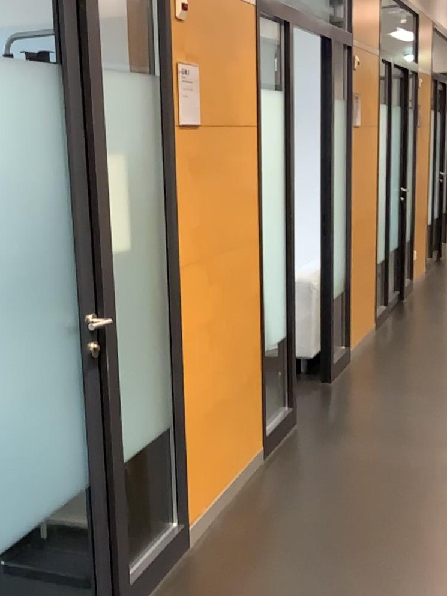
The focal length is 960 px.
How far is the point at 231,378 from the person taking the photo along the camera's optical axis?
417 cm

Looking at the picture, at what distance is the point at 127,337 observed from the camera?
10.4 ft

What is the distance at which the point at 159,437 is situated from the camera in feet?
11.3

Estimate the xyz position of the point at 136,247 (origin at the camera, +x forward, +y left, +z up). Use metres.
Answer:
(3.24, 0.29, 0.17)

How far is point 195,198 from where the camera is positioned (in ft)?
12.0

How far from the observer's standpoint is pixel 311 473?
4.46 meters

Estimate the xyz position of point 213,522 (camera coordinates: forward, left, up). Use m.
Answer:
(3.92, 0.04, -0.93)

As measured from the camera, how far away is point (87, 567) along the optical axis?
337 cm

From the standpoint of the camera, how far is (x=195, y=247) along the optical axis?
368 cm

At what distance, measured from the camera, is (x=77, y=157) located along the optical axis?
9.02 feet

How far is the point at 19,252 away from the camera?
2.48 metres
